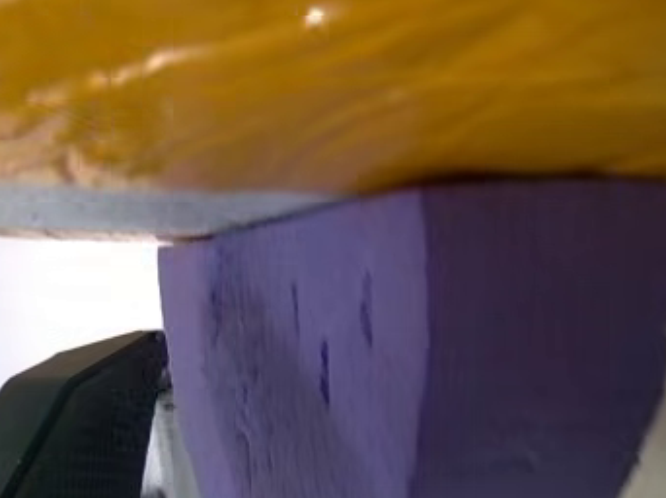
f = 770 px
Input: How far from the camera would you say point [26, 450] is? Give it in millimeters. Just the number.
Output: 66
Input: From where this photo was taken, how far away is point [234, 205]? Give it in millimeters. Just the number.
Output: 76
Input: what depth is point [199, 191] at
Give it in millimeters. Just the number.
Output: 71
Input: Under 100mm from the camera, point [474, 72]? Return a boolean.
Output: True
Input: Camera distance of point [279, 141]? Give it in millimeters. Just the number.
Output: 61
